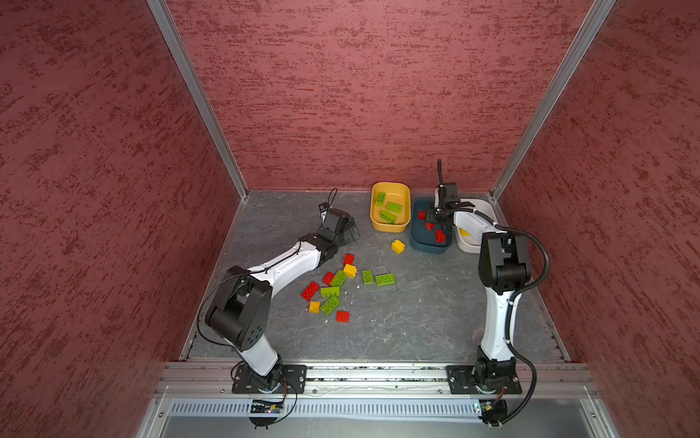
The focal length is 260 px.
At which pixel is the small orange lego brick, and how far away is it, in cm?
(314, 307), 88.3 cm
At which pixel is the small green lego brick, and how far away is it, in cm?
(368, 276), 94.7 cm
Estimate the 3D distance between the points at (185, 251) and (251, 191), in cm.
46.4
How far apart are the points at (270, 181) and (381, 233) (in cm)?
57.6
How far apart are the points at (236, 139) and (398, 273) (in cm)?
82.8
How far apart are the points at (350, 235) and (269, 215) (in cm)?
49.0
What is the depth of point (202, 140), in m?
0.962
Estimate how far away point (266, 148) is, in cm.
109.2
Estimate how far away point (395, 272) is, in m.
0.983
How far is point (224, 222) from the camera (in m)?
1.112
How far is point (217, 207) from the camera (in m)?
1.060
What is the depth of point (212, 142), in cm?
102.9
